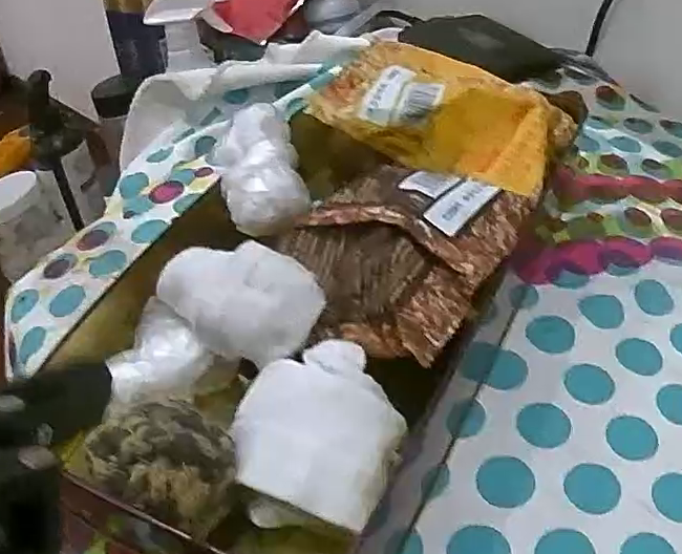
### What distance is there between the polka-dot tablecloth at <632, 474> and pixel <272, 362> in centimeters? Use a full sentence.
The segment joining the polka-dot tablecloth at <632, 474> and pixel <272, 362> has a length of 15.6 cm.

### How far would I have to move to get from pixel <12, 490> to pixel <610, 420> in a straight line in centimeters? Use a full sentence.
Pixel <610, 420> lies at a distance from pixel <12, 490> of about 24.7 cm.

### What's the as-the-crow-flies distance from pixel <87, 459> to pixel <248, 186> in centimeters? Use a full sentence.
The Euclidean distance from pixel <87, 459> to pixel <248, 186> measures 14.8 cm.

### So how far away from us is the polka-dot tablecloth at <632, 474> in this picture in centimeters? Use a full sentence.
The depth of the polka-dot tablecloth at <632, 474> is 24.3 cm.

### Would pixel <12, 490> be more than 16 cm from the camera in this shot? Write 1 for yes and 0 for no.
0

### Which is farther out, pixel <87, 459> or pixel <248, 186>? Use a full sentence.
Between pixel <87, 459> and pixel <248, 186>, the object deeper in the scene is pixel <248, 186>.

